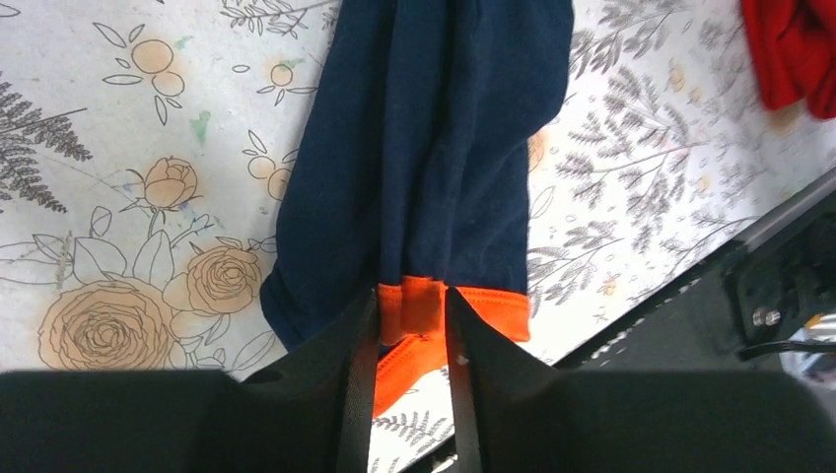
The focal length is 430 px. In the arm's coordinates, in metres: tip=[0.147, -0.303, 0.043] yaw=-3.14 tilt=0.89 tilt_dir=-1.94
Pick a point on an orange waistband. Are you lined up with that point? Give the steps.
Orange waistband: at (413, 300)
Where the gripper would land if lowered vertically: (413, 294)
Offset right in the image ≈ 0.000 m
Offset up in the image ≈ -0.003 m
Image right, in the arm's axes = (cos(yaw), sin(yaw)) = (cos(-3.14), sin(-3.14)) = (-1.000, -0.002)
Image up, in the arm's axes = (-sin(yaw), cos(yaw)) = (0.002, -1.000)
Move = offset right * image right + offset up * image up = 0.000 * (-1.000, -0.002) + (-0.003) * (0.002, -1.000) = (0.000, 0.003) m
Target = tip + move = (0.147, -0.303) + (0.000, 0.003) = (0.147, -0.300) m
Length of the move = sqrt(0.000^2 + 0.003^2) = 0.003 m
Lined up (within 0.02 m)? 0.003 < 0.02, so yes
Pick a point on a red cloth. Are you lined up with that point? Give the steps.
Red cloth: at (791, 25)
Where the gripper would land if lowered vertically: (413, 294)
Offset right in the image ≈ 0.254 m
Offset up in the image ≈ 0.144 m
Image right, in the arm's axes = (cos(yaw), sin(yaw)) = (cos(-3.14), sin(-3.14)) = (-1.000, -0.002)
Image up, in the arm's axes = (-sin(yaw), cos(yaw)) = (0.002, -1.000)
Move = offset right * image right + offset up * image up = 0.254 * (-1.000, -0.002) + 0.144 * (0.002, -1.000) = (-0.254, -0.145) m
Target = tip + move = (0.147, -0.303) + (-0.254, -0.145) = (-0.107, -0.448) m
Length of the move = sqrt((-0.254)^2 + (-0.145)^2) = 0.292 m
Lined up (within 0.02 m)? 0.292 >= 0.02, so no
